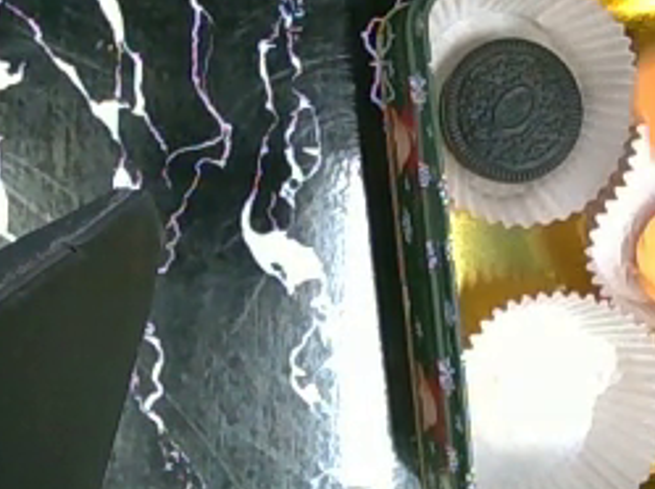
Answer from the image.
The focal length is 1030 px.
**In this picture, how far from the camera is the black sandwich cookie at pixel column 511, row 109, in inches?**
12.8 inches.

